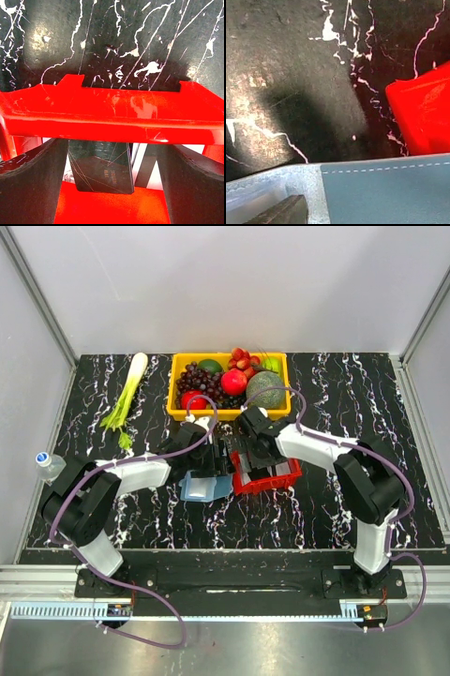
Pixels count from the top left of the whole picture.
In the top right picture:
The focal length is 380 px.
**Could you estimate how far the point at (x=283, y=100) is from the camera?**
0.151m

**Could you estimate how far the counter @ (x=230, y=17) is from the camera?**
0.142m

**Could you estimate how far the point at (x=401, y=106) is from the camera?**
0.135m

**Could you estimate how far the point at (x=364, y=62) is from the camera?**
0.161m

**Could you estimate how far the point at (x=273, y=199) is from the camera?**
0.143m

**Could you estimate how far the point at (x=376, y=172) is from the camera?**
0.137m

